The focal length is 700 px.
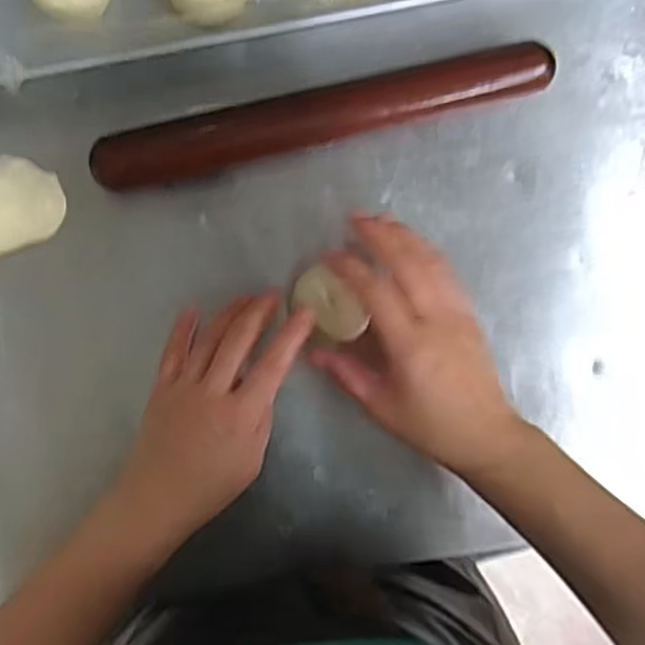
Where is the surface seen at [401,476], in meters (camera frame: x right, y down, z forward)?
(0.053, 0.108, 0.529)

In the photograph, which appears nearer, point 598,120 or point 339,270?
point 339,270

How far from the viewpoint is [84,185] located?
19.16 inches

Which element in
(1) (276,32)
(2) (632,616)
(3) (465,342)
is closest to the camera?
(2) (632,616)

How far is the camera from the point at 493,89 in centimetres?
52.1

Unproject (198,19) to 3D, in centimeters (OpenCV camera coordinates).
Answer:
(-8.9, -21.8, 48.1)

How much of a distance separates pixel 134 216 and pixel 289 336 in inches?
6.01

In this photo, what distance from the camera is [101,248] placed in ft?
1.642

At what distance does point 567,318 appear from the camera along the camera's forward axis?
54.6cm

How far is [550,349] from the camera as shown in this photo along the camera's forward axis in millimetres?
540

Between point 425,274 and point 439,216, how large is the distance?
10.5 centimetres

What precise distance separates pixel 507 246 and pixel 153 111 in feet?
0.923

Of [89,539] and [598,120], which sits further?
[598,120]

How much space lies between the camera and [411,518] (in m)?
0.532

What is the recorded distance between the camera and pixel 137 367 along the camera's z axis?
0.526 metres

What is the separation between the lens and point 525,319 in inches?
21.27

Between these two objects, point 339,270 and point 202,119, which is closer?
point 339,270

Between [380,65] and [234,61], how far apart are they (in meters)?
0.111

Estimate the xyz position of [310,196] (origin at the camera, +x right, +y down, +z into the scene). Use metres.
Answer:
(-0.011, -0.094, 0.519)

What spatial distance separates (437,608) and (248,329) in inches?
8.89

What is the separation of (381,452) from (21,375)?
27.0 cm

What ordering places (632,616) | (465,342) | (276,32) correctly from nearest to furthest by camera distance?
1. (632,616)
2. (465,342)
3. (276,32)

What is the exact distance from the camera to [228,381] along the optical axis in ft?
1.447
